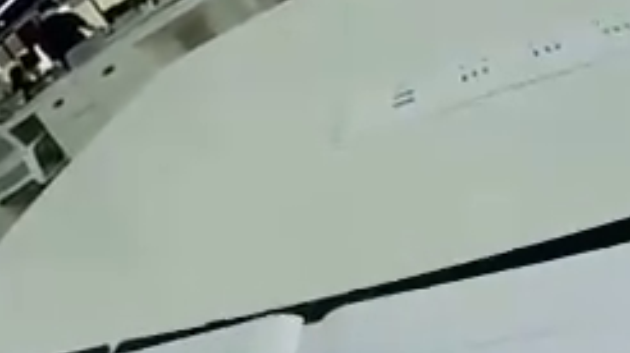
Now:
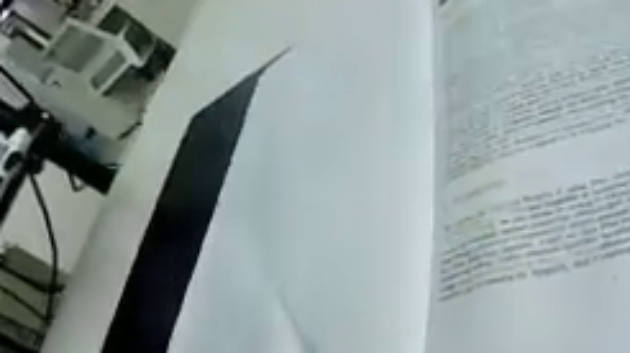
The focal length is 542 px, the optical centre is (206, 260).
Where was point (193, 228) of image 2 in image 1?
out of view
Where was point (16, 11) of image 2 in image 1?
out of view
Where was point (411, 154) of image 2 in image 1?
out of view
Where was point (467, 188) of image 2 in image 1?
out of view
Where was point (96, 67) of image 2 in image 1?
out of view
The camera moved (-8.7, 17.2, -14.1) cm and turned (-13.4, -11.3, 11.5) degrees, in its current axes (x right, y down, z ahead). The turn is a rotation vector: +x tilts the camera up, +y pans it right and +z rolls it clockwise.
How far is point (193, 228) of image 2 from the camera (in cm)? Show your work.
In image 1: out of view, so can't triangulate
Depth by eye ≈ 39.8 cm
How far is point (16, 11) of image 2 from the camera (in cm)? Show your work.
In image 1: out of view, so can't triangulate
Depth by eye ≈ 513.0 cm
